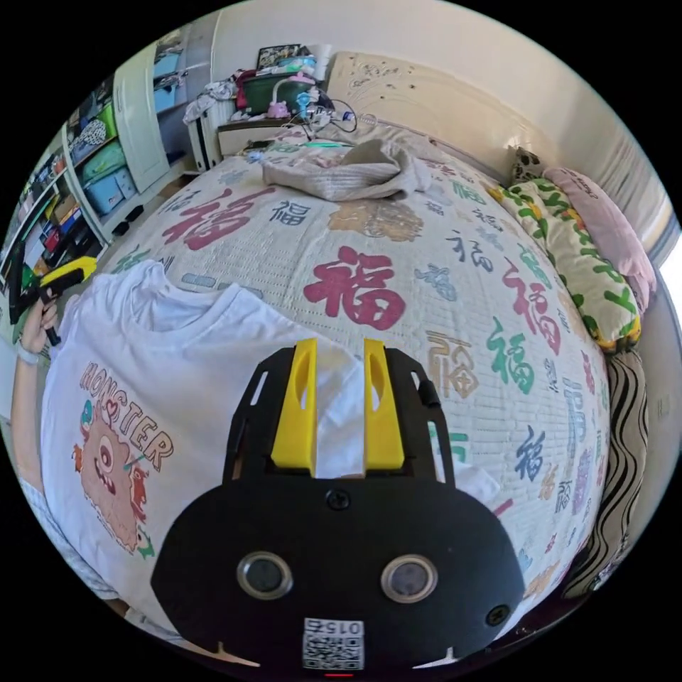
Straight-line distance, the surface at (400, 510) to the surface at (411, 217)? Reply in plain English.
Measured point to point, the surface at (400, 510) and the surface at (411, 217) are 52cm apart.
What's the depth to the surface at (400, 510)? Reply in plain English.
The z-distance from the camera to the surface at (400, 510) is 4cm.
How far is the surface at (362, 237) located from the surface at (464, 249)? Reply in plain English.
The direct distance between the surface at (362, 237) and the surface at (464, 249) works out to 25cm.
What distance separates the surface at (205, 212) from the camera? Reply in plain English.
The distance from the camera to the surface at (205, 212) is 35cm.
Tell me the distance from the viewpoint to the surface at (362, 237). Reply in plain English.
The camera sees the surface at (362, 237) at a depth of 34cm.
